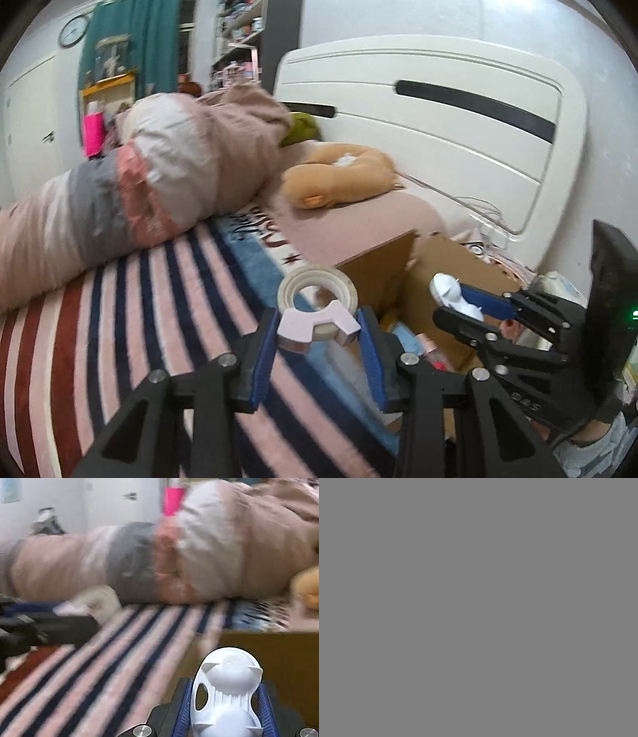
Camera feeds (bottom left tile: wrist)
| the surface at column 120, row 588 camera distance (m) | 0.741 |
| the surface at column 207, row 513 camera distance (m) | 0.593 |
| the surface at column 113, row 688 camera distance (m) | 0.428 |
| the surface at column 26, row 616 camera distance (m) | 0.121 |
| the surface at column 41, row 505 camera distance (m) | 2.644 |
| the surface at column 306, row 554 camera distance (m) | 0.553 |
